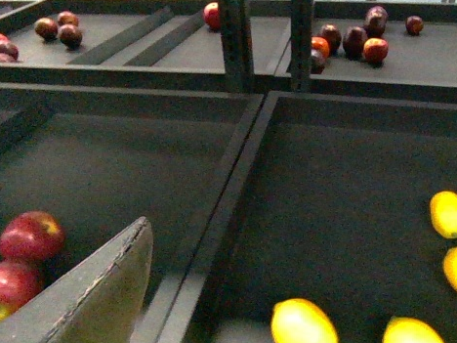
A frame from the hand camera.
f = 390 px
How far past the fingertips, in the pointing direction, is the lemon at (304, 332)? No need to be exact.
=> 8 in
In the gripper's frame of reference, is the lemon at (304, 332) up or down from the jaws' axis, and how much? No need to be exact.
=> 13 in down
